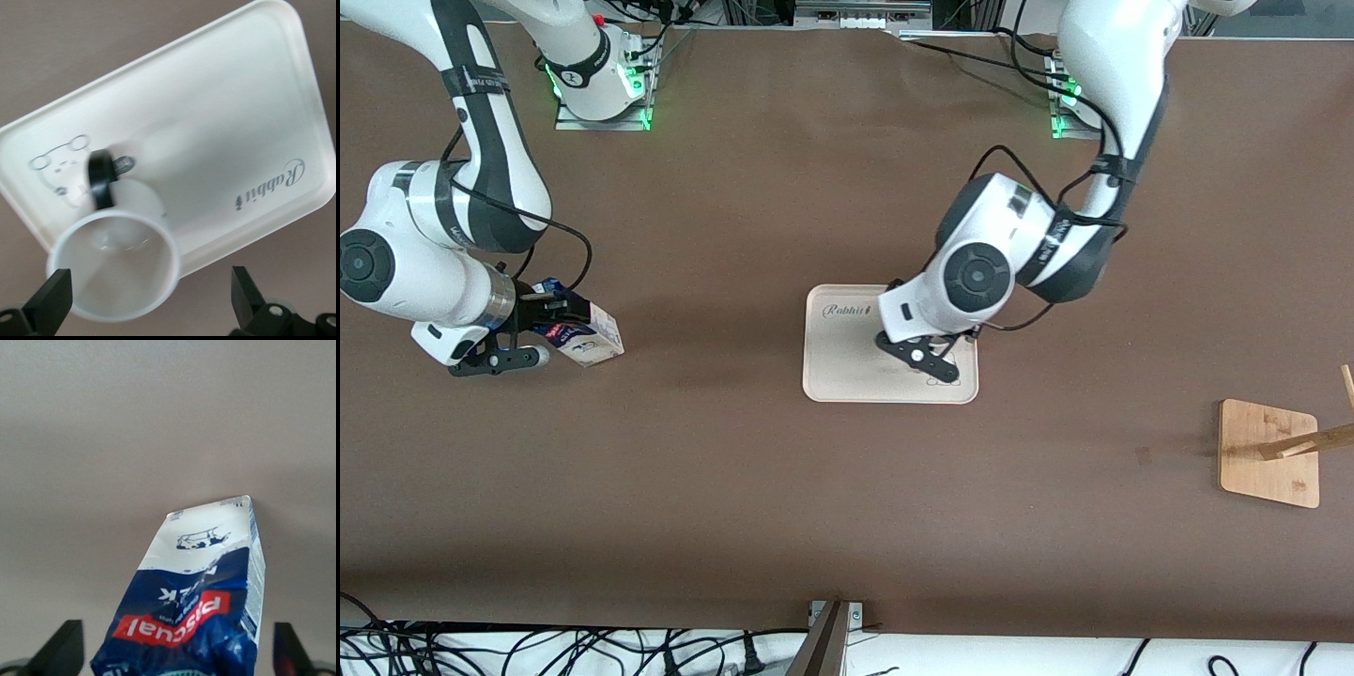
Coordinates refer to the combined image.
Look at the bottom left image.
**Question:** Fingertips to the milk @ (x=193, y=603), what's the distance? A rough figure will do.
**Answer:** 2 centimeters

